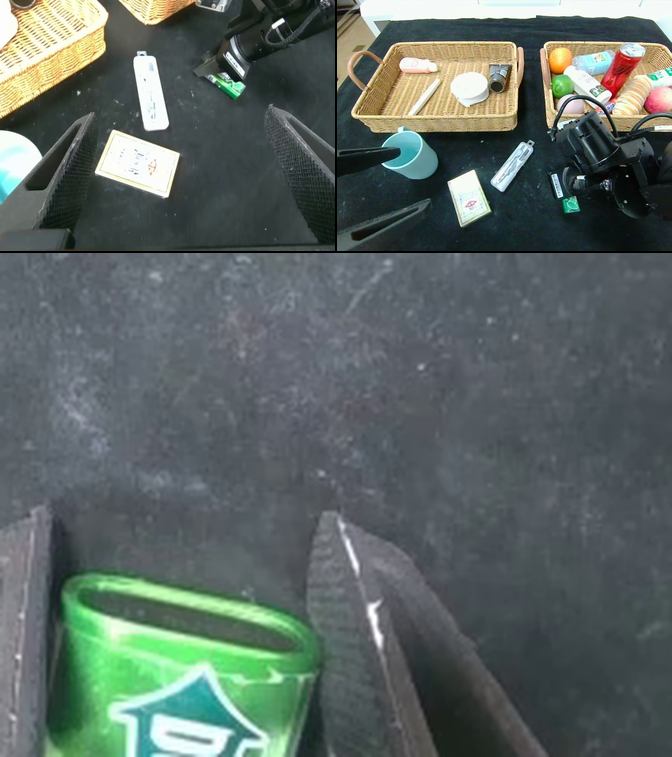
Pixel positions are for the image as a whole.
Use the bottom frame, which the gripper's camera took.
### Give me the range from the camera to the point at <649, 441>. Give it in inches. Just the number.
4.7

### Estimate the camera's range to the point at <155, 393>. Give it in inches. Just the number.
4.3

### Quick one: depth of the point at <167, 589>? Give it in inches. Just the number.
4.4

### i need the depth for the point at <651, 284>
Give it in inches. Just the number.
4.5

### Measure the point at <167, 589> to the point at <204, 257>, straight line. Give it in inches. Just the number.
1.4

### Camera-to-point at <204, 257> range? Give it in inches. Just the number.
4.2

